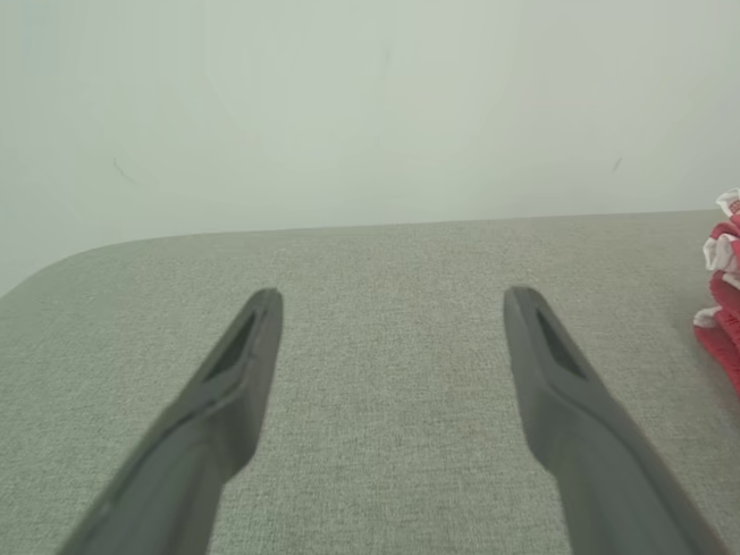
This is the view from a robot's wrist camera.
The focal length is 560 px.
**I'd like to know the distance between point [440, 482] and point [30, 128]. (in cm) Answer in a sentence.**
In the real scene, point [440, 482] and point [30, 128] are separated by 65.7 cm, point to point.

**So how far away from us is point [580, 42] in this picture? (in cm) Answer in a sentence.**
The depth at point [580, 42] is 61.1 cm.

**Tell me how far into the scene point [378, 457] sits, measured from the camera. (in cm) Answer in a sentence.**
The camera is separated from point [378, 457] by 26.4 cm.

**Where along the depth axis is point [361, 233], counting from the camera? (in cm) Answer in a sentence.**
The distance from the camera to point [361, 233] is 49.5 cm.

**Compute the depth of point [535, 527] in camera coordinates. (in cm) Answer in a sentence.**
Point [535, 527] is at a depth of 22.6 cm.

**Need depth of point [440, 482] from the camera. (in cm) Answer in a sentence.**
From the look of it, point [440, 482] is 24.9 cm from the camera.

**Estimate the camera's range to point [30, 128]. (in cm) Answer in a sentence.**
The distance from the camera to point [30, 128] is 66.1 cm.

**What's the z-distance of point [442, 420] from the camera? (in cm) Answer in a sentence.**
Measured from the camera, point [442, 420] is 27.9 cm away.

